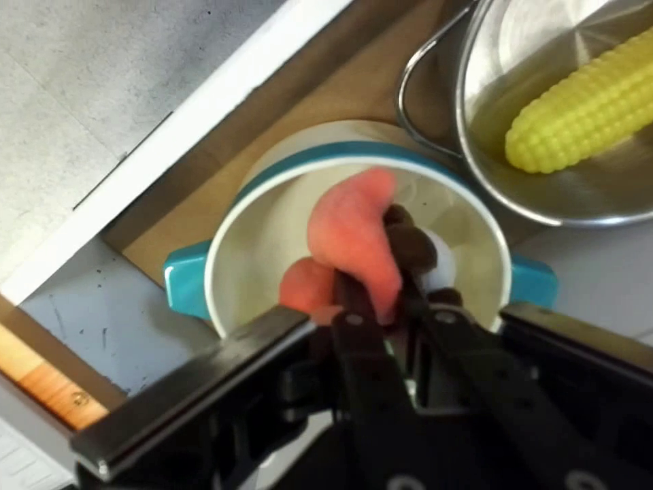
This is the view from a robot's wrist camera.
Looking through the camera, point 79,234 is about 18.5 cm away.
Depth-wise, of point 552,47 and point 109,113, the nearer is point 552,47.
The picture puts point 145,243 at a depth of 26.8 cm.
